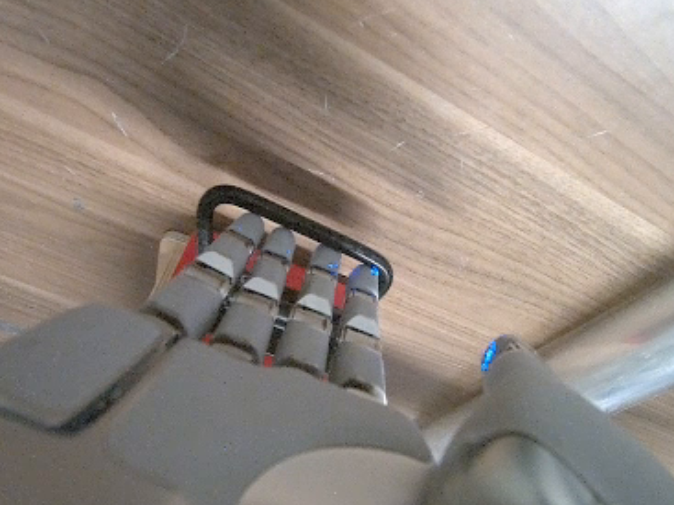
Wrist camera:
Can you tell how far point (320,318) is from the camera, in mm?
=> 130 mm.
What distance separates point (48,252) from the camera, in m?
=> 0.292 m.
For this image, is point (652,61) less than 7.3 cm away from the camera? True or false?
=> False.
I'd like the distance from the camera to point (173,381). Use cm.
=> 6.7 cm.
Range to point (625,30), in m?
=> 0.160 m.
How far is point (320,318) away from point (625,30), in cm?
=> 15.2 cm.
